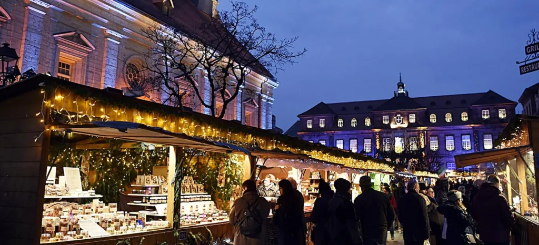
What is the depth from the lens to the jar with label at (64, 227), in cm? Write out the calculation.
Edge pixels: (64, 218), (64, 235)
Physical span across the view ≈ 25.7 cm
Span in pixels = 235 − 218 = 17 px
Focal length ≈ 420 px
Depth = focal length × physical span / span in pixels = 420 × 25.7 / 17 = 634.9 cm
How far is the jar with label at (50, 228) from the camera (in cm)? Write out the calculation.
Edge pixels: (52, 219), (50, 237)
Physical span across the view ≈ 26.4 cm
Span in pixels = √((52 − 50)² + (237 − 219)²) = 18 px
Depth = focal length × physical span / span in pixels = 420 × 26.4 / 18 = 616.0 cm
